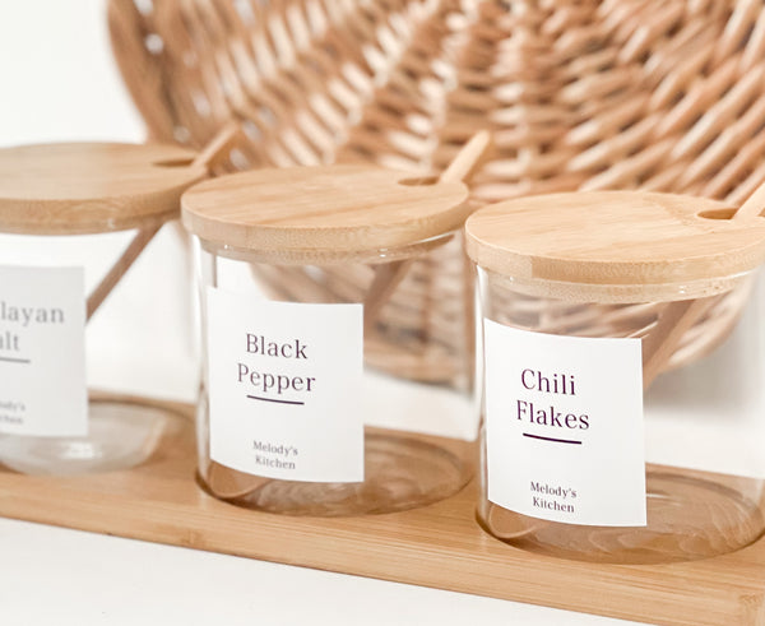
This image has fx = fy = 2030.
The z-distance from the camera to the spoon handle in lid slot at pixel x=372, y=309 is 0.587 m.
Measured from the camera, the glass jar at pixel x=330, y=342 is 0.544 m away.
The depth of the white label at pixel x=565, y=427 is 0.516 m.
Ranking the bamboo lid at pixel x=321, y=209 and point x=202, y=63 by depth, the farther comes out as point x=202, y=63.
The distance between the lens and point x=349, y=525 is 0.558 m.
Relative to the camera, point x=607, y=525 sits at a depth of 0.528 m.
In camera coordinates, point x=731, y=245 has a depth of 0.511 m.
